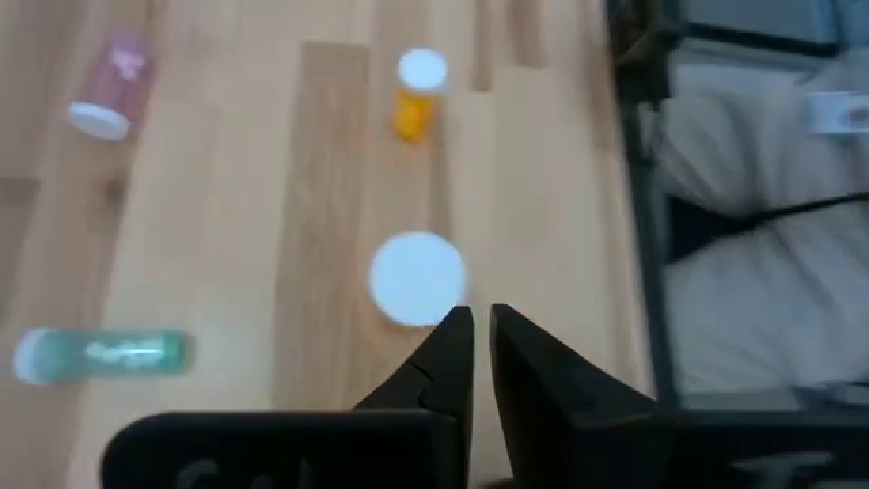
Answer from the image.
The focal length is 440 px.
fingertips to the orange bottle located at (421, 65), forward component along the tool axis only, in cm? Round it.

16 centimeters

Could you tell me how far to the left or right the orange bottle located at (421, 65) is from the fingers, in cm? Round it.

Left 2 centimeters

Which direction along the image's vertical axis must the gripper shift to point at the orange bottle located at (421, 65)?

Up

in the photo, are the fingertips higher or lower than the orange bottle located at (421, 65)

Lower

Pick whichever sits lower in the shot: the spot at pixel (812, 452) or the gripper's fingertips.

The spot at pixel (812, 452)

